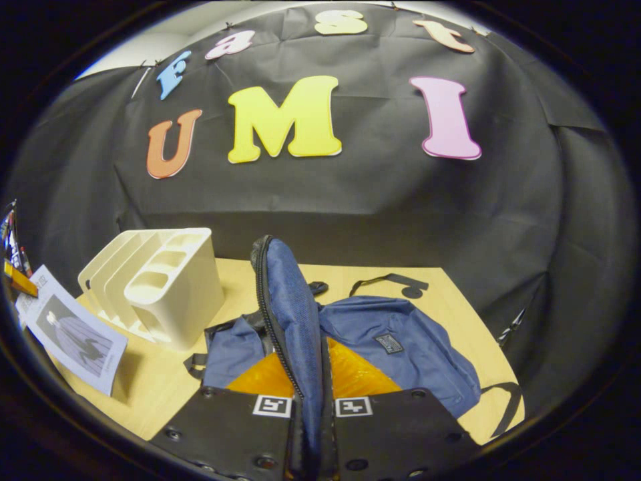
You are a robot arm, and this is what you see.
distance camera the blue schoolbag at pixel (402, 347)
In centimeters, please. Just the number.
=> 29.0
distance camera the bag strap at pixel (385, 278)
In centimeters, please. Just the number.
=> 55.2
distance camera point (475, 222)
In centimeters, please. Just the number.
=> 49.4
